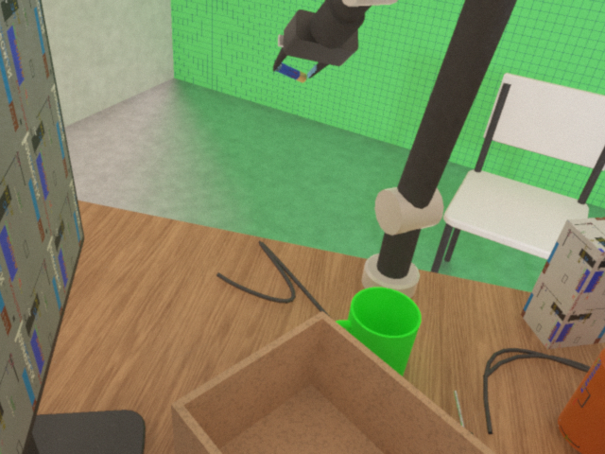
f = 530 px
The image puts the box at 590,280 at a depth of 27.0 inches.
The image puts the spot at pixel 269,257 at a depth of 33.5 inches.
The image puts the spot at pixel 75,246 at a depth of 23.7 inches.
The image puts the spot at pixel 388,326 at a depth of 28.1 inches.
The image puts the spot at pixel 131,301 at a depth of 29.5 inches.
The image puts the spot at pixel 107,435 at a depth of 22.4 inches.
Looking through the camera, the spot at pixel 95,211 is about 35.9 inches away.
